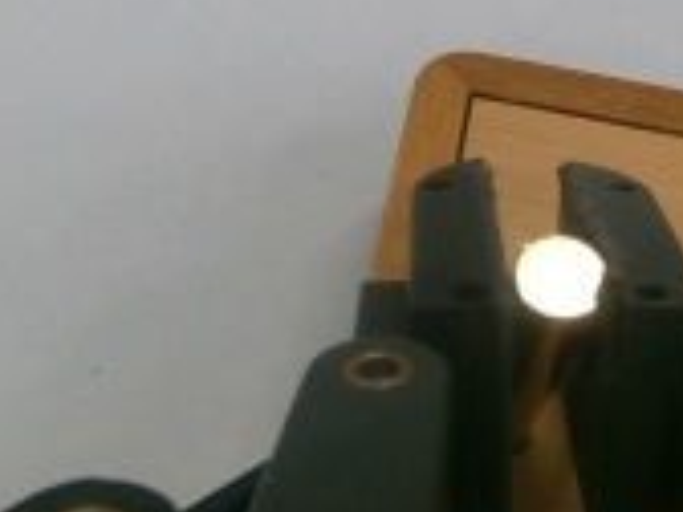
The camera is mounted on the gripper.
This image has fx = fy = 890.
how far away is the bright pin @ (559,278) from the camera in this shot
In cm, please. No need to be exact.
9cm
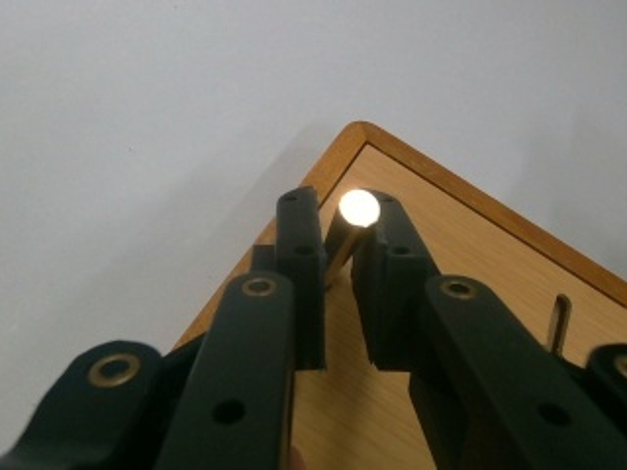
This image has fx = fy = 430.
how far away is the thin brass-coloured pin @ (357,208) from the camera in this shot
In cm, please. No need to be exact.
9cm
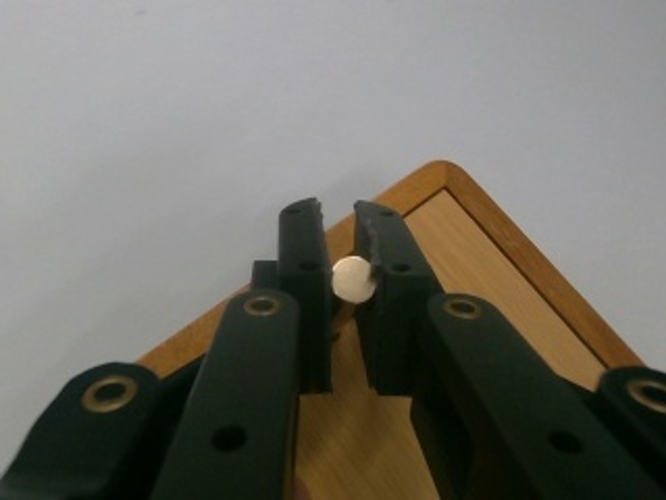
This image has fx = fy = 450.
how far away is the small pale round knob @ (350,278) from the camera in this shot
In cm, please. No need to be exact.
10cm
